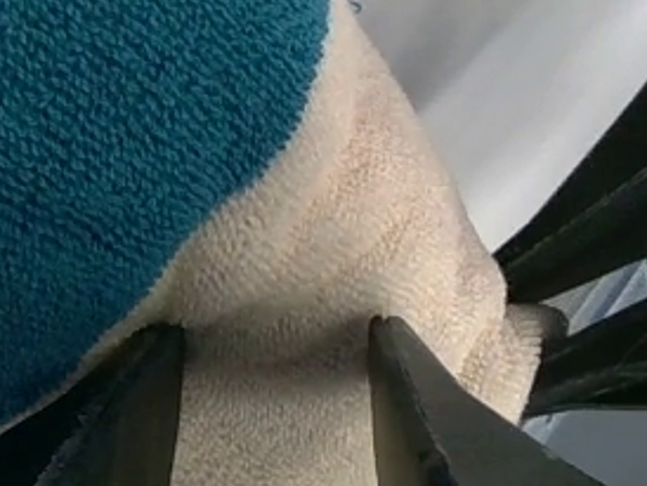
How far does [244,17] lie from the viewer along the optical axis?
109mm

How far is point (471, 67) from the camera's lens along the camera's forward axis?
0.287m

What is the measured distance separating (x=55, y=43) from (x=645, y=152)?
0.396 ft

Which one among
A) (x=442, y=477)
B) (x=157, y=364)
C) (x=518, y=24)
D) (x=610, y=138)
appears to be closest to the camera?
(x=442, y=477)

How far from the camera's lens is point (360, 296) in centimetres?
14.9

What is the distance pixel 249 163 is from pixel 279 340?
0.039m

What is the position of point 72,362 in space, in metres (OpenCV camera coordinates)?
(-0.032, 0.015, 0.118)

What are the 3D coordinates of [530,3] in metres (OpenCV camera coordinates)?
(0.068, -0.079, 0.298)

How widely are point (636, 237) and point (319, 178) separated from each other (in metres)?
0.091

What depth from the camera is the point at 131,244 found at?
11.2 cm

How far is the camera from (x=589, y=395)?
0.200m

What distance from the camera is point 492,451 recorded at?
0.092 metres

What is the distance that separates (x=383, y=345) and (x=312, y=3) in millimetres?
47

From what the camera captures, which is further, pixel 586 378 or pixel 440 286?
pixel 586 378

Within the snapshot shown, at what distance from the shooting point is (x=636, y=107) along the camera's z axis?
7.01 inches

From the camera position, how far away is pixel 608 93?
0.358m

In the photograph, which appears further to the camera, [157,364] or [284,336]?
[284,336]

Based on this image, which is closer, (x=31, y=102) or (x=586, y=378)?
(x=31, y=102)

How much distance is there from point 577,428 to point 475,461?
0.366 m

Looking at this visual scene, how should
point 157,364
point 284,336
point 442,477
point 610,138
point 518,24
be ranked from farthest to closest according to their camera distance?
1. point 518,24
2. point 610,138
3. point 284,336
4. point 157,364
5. point 442,477

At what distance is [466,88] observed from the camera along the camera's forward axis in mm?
288

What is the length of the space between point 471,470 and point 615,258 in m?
0.126

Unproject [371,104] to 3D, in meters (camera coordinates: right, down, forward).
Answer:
(0.008, -0.022, 0.147)
